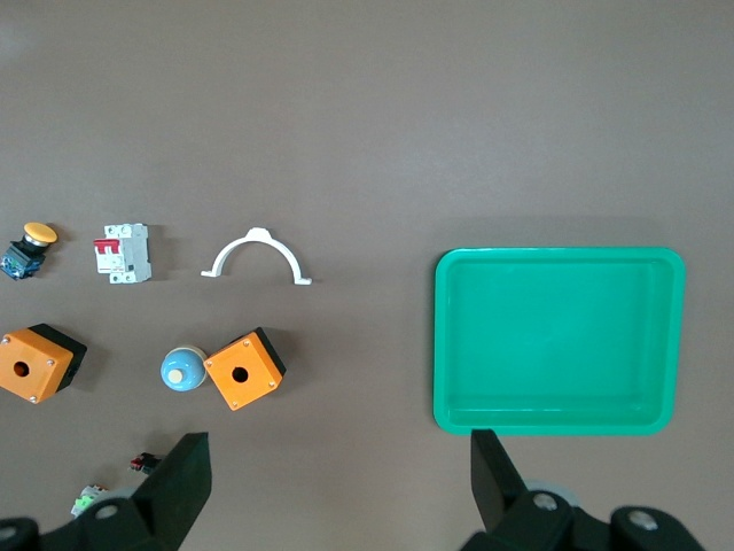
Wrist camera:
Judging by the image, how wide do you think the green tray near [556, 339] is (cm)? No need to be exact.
The width across the green tray near [556, 339] works out to 33 cm.
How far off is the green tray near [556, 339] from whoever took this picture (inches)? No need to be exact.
In camera coordinates, the green tray near [556, 339] has a depth of 25 in.
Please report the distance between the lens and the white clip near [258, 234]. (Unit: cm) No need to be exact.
The white clip near [258, 234] has a depth from the camera of 61 cm.
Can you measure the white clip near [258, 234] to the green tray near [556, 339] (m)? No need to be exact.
distance from the white clip near [258, 234] to the green tray near [556, 339] is roughly 0.44 m
